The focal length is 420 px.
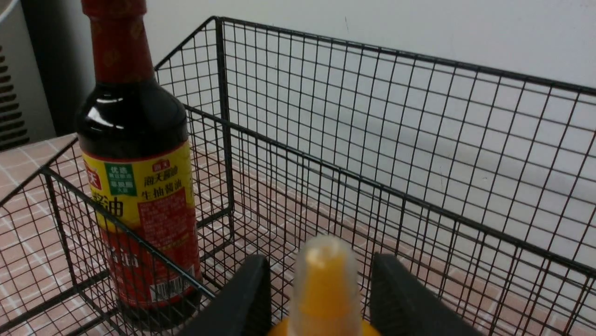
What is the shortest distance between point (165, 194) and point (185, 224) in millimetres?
33

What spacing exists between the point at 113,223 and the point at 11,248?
305 millimetres

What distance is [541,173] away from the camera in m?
0.379

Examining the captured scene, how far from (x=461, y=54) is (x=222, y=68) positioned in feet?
0.731

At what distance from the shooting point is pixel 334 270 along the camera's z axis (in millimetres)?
95

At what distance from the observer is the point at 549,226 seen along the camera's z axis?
392 mm

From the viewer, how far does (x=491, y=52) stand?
354 mm

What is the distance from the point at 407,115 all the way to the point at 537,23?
0.147 m

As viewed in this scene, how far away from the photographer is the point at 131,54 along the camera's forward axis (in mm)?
248

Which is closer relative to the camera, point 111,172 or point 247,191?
point 111,172

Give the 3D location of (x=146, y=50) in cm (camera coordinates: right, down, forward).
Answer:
(-9.8, -7.6, 25.9)

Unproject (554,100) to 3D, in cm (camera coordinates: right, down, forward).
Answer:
(20.1, -6.1, 34.4)

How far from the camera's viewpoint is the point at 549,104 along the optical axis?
34.7cm

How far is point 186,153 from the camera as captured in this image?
0.933ft

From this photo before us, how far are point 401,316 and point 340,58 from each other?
0.406 meters

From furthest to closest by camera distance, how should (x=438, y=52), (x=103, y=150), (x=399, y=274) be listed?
(x=438, y=52) → (x=103, y=150) → (x=399, y=274)

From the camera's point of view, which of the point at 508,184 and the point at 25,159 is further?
the point at 25,159

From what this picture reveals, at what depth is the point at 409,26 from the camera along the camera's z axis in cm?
39.2

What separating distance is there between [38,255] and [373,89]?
0.406 m

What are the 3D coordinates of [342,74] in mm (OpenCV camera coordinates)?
(40, -111, 466)

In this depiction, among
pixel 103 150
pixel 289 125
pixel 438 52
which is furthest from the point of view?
pixel 289 125

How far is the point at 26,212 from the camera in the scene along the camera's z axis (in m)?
0.536
